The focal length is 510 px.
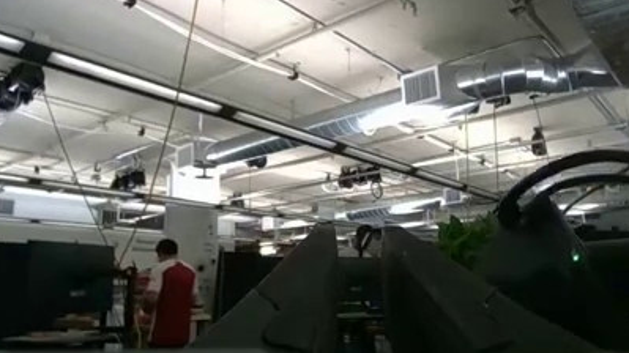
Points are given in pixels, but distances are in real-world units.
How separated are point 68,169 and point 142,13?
274.7 cm

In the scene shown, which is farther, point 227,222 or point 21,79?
point 227,222

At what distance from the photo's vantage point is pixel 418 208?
17.784ft

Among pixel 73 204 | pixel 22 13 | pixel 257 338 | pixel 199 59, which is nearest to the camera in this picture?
pixel 257 338

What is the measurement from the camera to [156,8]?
124.14 inches

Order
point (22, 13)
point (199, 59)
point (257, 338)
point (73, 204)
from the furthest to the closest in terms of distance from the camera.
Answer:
point (73, 204)
point (199, 59)
point (22, 13)
point (257, 338)

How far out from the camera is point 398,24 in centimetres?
338.7

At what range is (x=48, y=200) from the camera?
16.580 ft

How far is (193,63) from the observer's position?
3779 millimetres

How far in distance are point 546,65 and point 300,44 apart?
1649 millimetres

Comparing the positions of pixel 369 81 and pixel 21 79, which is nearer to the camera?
pixel 21 79

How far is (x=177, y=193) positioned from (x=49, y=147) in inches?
52.35

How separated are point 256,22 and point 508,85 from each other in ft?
5.666

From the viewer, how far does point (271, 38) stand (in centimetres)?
350.3

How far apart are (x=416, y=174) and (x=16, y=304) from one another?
3712 mm

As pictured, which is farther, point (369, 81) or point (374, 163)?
point (374, 163)

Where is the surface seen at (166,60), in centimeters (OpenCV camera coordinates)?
(-108.7, -85.0, 370.8)

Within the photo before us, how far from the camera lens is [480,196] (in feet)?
17.614

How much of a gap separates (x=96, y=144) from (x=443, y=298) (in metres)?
5.472

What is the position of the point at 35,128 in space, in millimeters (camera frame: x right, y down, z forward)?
(-2582, -445, 4676)

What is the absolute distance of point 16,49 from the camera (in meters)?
2.738

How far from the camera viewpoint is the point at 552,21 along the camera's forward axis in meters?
3.343

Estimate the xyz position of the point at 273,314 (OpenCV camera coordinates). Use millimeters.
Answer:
(-5, 18, 68)
